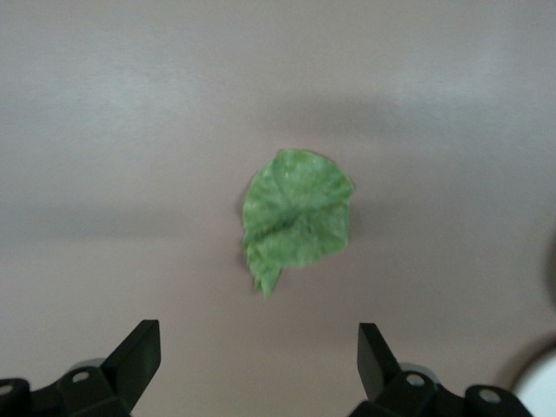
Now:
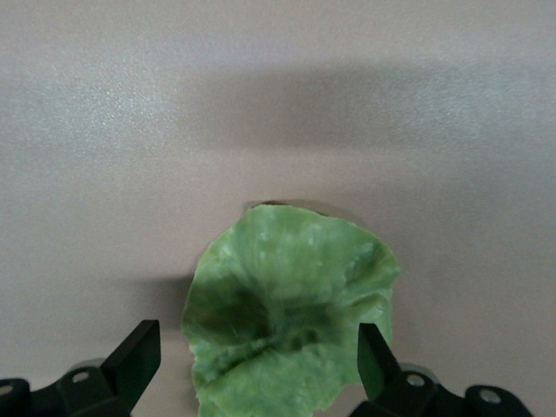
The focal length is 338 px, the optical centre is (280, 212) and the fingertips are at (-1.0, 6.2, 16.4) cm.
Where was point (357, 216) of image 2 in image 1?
[332, 159]
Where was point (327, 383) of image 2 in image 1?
[314, 248]
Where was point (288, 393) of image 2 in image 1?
[294, 249]
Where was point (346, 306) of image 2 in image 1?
[325, 205]
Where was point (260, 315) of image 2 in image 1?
[282, 207]
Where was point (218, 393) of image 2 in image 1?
[260, 244]
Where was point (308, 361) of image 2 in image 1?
[305, 234]
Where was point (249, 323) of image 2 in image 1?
[276, 211]
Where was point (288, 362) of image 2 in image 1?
[295, 232]
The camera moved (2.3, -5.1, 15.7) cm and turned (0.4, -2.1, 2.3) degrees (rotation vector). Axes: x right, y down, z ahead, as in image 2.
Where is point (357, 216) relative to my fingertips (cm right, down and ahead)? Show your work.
In image 1: (332, 159)
Lens distortion: small
With the camera's turn undone = (332, 159) rotated by (-0.4, 2.1, -2.3) degrees = (343, 159)
Shift in y = 159 - 216 = -57 px
Pixels from centre = 159 - 212 = -53 px
Depth = (focal length * move down - pixels from centre * move ahead) / shift = (338 * (-5.1) - (-53) * 15.7) / (-57) = (-1723.8 - (-832.1)) / (-57) = -891.7 / (-57) = 15.6 cm
Right of the camera = (x - centre x) * depth / focal length = (357 - 280) * 15.6 / 338 = 3.6 cm
Down from the camera = (y - centre y) * depth / focal length = (216 - 212) * 15.6 / 338 = 0.2 cm
From the fingertips = (right, down, depth) - fingertips = (3.6, 0.2, 15.6) - (-1.0, 6.2, 16.4) = (4.6, -6.0, -0.8) cm
Is that point where the fingertips would close? no
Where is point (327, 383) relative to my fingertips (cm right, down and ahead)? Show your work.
In image 1: (314, 248)
Lens distortion: small
With the camera's turn undone = (314, 248) rotated by (-0.4, 2.1, -2.3) degrees = (328, 249)
Shift in y = 249 - 383 = -134 px
Pixels from centre = 249 - 212 = 37 px
Depth = (focal length * move down - pixels from centre * move ahead) / shift = (338 * (-5.1) - 37 * 15.7) / (-134) = (-1723.8 - 580.9) / (-134) = -2304.7 / (-134) = 17.2 cm
Right of the camera = (x - centre x) * depth / focal length = (327 - 280) * 17.2 / 338 = 2.4 cm
Down from the camera = (y - centre y) * depth / focal length = (383 - 212) * 17.2 / 338 = 8.7 cm
From the fingertips = (right, down, depth) - fingertips = (2.4, 8.7, 17.2) - (-1.0, 6.2, 16.4) = (3.4, 2.5, 0.8) cm
Is that point where the fingertips would close? no
